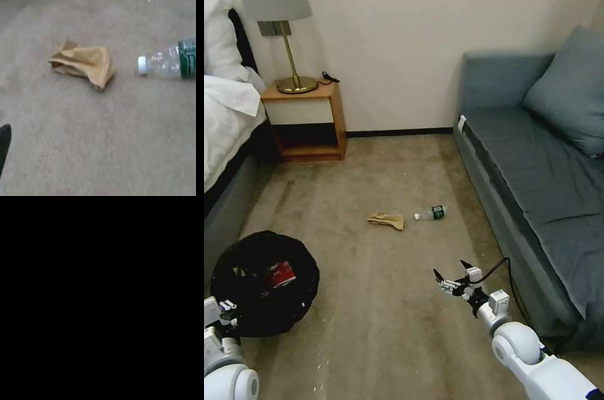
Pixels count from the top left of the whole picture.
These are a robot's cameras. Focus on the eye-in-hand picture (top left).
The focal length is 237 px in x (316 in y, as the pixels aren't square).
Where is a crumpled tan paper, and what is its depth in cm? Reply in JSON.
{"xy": [83, 64], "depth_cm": 57.9}
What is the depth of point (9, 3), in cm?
112.3
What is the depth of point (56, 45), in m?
0.75
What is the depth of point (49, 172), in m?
0.42
